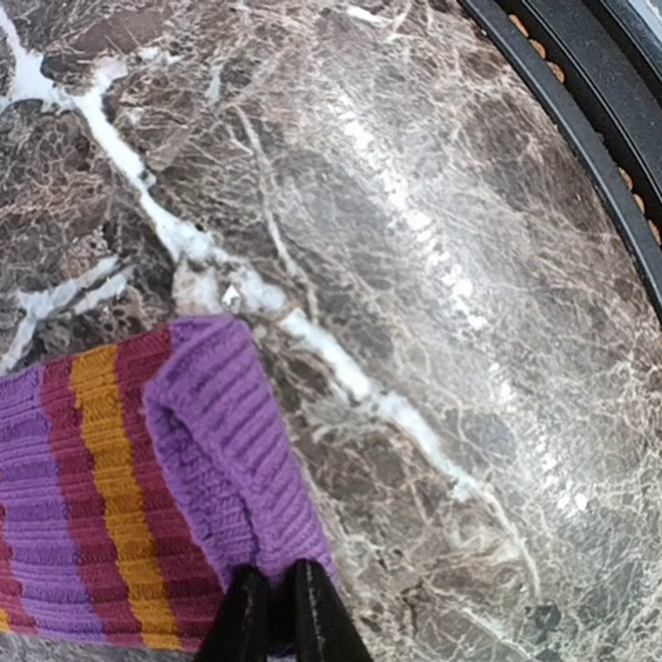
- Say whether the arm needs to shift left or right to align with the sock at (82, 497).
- The answer is left.
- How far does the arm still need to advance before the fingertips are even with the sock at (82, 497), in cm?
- 1.2 centimeters more.
